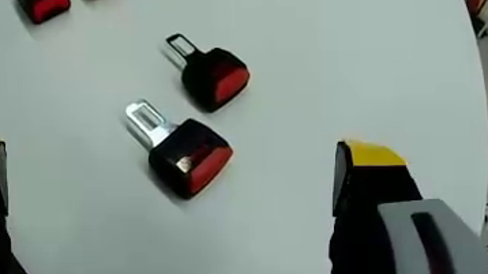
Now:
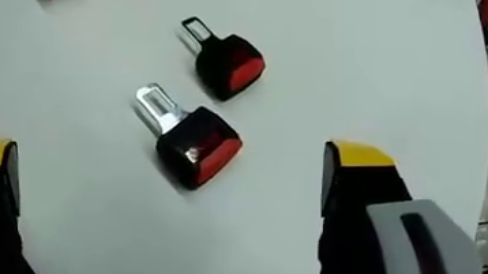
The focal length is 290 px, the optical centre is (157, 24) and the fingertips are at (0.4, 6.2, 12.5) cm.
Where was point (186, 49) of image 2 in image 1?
[171, 65]
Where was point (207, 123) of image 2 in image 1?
[197, 134]
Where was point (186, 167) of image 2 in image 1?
[178, 177]
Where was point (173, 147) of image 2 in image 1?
[165, 159]
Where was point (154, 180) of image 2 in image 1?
[148, 192]
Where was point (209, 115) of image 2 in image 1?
[197, 126]
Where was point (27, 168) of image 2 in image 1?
[19, 180]
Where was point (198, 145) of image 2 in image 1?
[189, 155]
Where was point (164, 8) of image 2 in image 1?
[147, 27]
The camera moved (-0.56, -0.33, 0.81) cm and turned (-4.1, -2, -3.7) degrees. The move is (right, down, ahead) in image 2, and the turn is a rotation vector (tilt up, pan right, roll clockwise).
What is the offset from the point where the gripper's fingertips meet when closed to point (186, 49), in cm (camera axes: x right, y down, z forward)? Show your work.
Same point in image 1: (171, 65)
Lens distortion: small
With the camera's turn undone = (171, 65) rotated by (4.1, 2, 3.7) degrees = (179, 45)
Disparity in x = 179 - 186 = -7 px, too small to triangulate
Depth ≈ 29.3 cm
Right of the camera = (x - centre x) × depth / focal length = (186 - 157) × 29.3 / 290 = 2.9 cm
Down from the camera = (y - centre y) × depth / focal length = (49 - 24) × 29.3 / 290 = 2.5 cm
Offset = (right, down, depth) - fingertips = (2.9, 2.5, 29.3) - (0.4, 6.2, 12.5) = (2.5, -3.7, 16.8) cm
Is that point where the fingertips would close? no
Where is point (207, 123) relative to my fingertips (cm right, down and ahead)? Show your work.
Same point in image 1: (197, 134)
Lens distortion: small
With the camera's turn undone = (197, 134) rotated by (4.1, 2, 3.7) degrees = (200, 114)
Disparity in y = 114 - 123 = -9 px, too small to triangulate
Depth ≈ 20.4 cm
Right of the camera ≈ 3.7 cm
Down from the camera ≈ 7.4 cm
Offset = (right, down, depth) - fingertips = (3.7, 7.4, 20.4) - (0.4, 6.2, 12.5) = (3.3, 1.2, 7.9) cm
Is that point where the fingertips would close? no
